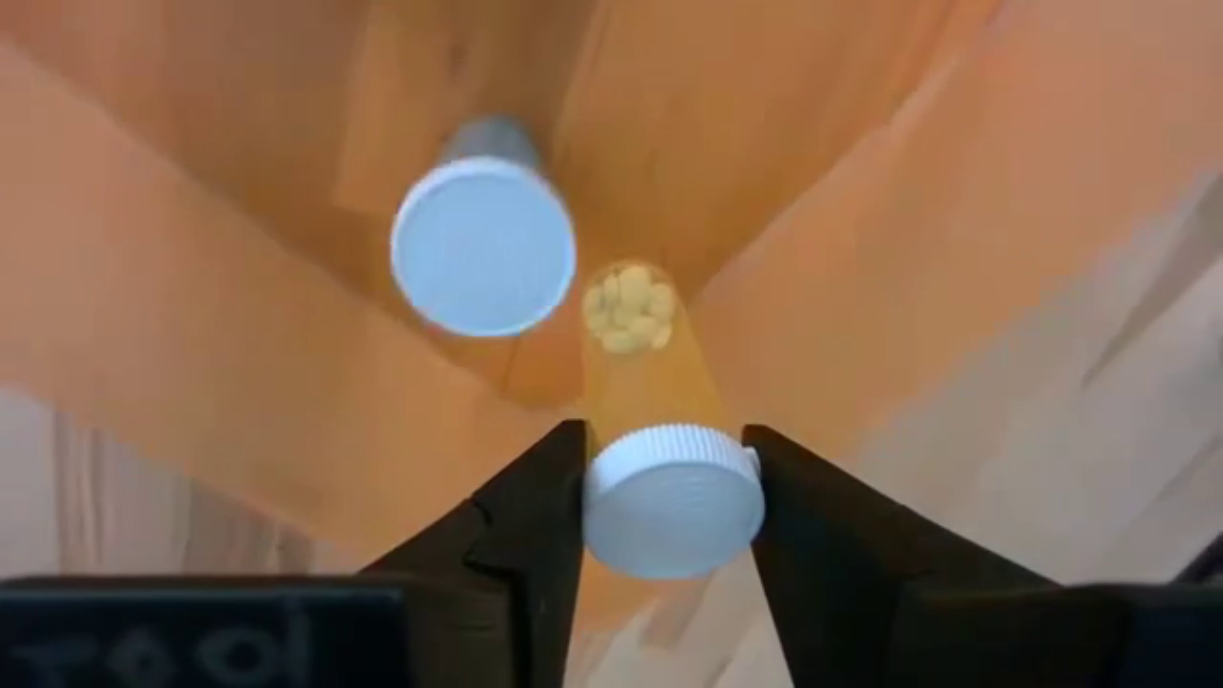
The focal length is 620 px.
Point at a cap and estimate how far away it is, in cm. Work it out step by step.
Position in the image: (673, 507)
Endpoints: (585, 501), (763, 501)
Size in the image = 763 − 585 = 178 px
Actual size ≈ 2.5 cm
Depth = focal length × actual size ÷ size in the image = 620 × 2.5 ÷ 178 = 8.7 cm
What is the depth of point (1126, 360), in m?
0.20
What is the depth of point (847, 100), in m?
0.15
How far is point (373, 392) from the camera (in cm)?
13.9
